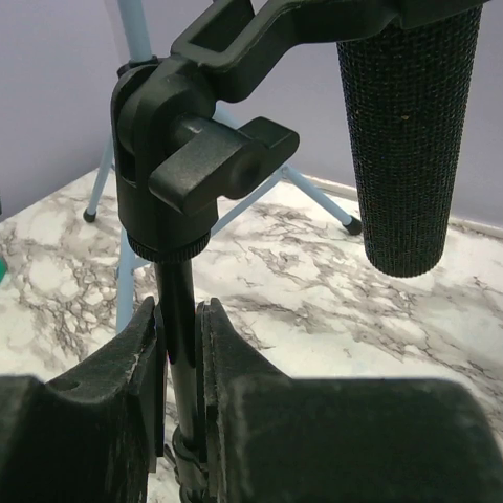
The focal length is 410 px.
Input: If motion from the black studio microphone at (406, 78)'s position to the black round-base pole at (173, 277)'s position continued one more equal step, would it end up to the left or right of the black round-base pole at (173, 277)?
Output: left
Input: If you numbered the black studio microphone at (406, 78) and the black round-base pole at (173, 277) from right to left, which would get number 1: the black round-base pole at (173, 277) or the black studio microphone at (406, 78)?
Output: the black studio microphone
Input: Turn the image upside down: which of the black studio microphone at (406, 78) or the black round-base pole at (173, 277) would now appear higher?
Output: the black round-base pole
